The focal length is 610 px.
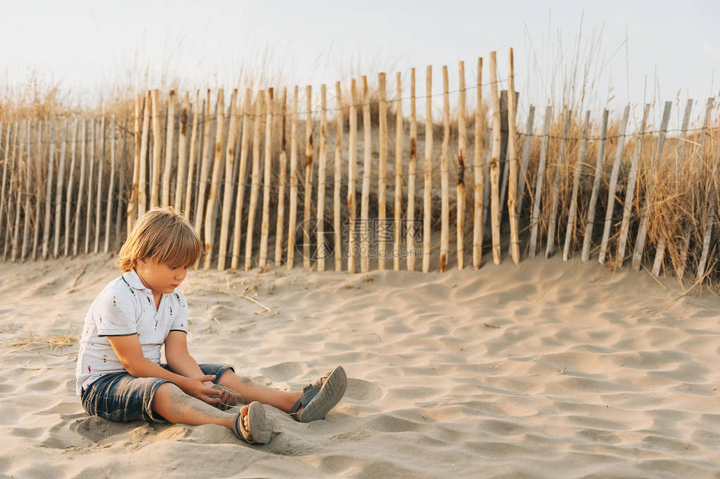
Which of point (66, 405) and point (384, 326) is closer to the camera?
point (66, 405)

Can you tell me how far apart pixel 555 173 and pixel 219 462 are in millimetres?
3827

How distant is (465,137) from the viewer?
4.99m

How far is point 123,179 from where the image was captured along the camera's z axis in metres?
6.58

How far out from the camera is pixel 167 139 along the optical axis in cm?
595

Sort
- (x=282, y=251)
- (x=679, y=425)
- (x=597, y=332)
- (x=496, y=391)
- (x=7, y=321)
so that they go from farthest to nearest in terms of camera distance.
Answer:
(x=282, y=251), (x=7, y=321), (x=597, y=332), (x=496, y=391), (x=679, y=425)

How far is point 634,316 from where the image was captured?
13.1ft

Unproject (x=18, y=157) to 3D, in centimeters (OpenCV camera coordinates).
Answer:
(-388, -93, 695)

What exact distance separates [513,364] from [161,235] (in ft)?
6.43

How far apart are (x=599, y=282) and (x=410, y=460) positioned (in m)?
3.07

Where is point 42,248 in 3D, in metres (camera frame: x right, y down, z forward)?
(-3.48, 0.10, 6.70)

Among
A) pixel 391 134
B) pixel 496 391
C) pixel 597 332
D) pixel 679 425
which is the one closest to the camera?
pixel 679 425

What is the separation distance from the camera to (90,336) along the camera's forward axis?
2.34 metres

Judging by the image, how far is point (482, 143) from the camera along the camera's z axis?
4992 millimetres

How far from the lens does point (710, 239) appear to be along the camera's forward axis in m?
4.38

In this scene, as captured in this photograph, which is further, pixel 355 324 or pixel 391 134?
pixel 391 134

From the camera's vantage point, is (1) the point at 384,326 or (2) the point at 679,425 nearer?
(2) the point at 679,425

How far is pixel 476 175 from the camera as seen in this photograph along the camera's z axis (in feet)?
16.3

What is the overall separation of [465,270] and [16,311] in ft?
12.0

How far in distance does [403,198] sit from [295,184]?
121cm

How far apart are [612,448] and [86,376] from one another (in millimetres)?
1952

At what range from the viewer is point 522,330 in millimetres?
3877

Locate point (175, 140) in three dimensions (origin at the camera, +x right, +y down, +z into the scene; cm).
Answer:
(-185, -99, 611)
